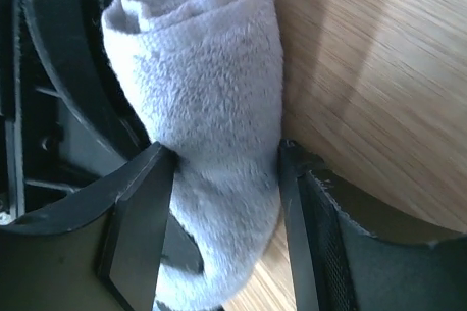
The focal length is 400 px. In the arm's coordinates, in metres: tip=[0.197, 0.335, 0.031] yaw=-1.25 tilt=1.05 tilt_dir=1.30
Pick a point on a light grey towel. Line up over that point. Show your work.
Light grey towel: pixel (193, 37)
Where the gripper would land: (268, 137)
Offset right in the picture ≈ 0.008 m (as if seen from straight overhead; perspective puts the point's pixel left of the landing spot)
Offset up in the picture ≈ 0.046 m
Picture right, in the arm's axes = (cos(yaw), sin(yaw)) = (cos(-1.25), sin(-1.25)) = (0.315, -0.949)
Picture up, in the arm's axes = (-sin(yaw), cos(yaw)) = (0.949, 0.315)
Move = offset right * picture right + offset up * picture up = 0.008 * (0.315, -0.949) + 0.046 * (0.949, 0.315) = (0.046, 0.007) m
Goal = tip + move = (0.197, 0.335) + (0.046, 0.007) = (0.243, 0.342) m
Distance to move = sqrt(0.046^2 + 0.007^2) = 0.047 m
Lined up before moving (within 0.02 m)? 0.047 >= 0.02, so no
